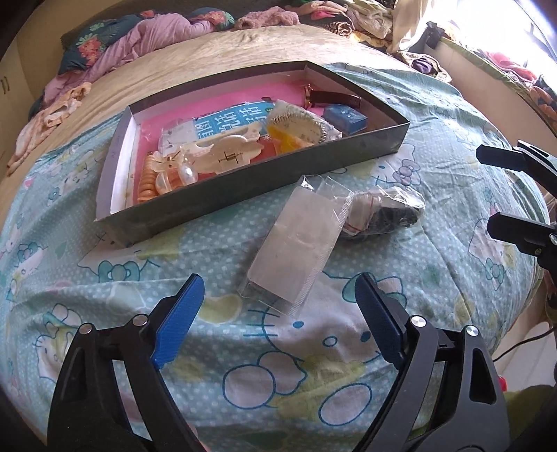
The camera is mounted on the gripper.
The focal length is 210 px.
- How far from the camera would you say pixel <328, 250> is?
- around 0.123 m
- What distance is pixel <276, 122> from the camera at?
- around 0.178 m
- closer one? pixel <234, 285> / pixel <182, 71>
- pixel <234, 285>
- Roughly how far is pixel <269, 267> from pixel <328, 250> in the actual scene?
- around 0.037 m
- Compute the norm of the vector from pixel <216, 53> to pixel <234, 285>.
- around 0.693 m
- distance pixel <182, 71> and pixel <421, 187>
- around 0.552 m
- Range to pixel <421, 187>?
- around 0.178 m
